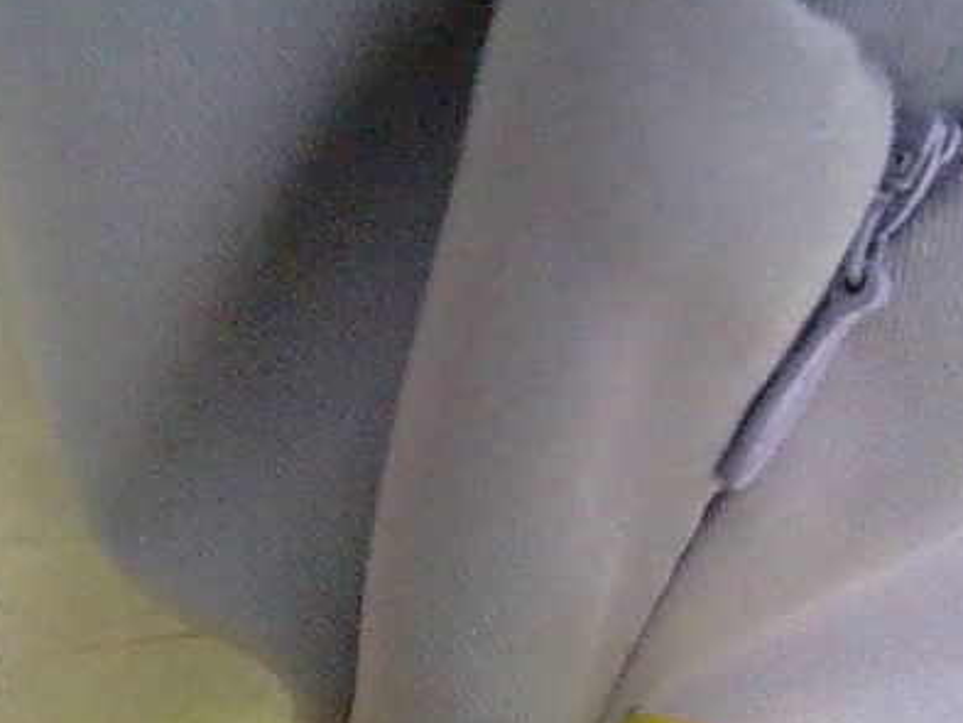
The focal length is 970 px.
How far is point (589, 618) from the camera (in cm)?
6.6
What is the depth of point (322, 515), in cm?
6.8
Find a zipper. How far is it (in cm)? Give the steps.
Position in the image: (929, 143)
Endpoints: (728, 488), (946, 116)
Size in the image = √((946 − 728)² + (488 − 116)²) = 431 px
Physical size ≈ 3.2 cm
Depth = focal length × physical size / size in the image = 970 × 3.2 / 431 = 7.2 cm
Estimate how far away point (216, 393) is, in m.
0.066
